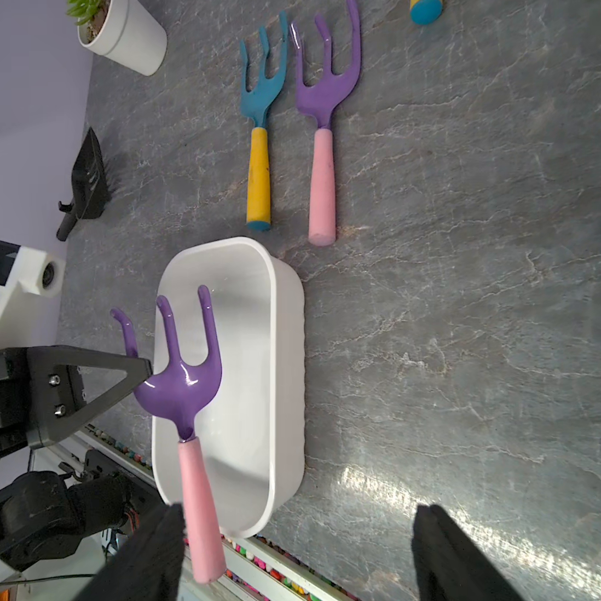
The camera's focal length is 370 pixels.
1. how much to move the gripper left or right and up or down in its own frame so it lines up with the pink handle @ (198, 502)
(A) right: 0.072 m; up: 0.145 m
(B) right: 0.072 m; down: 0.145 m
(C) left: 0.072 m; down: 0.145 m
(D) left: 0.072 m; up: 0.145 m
(C)
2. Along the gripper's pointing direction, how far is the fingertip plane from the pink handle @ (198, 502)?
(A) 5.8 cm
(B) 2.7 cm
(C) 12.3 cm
(C)
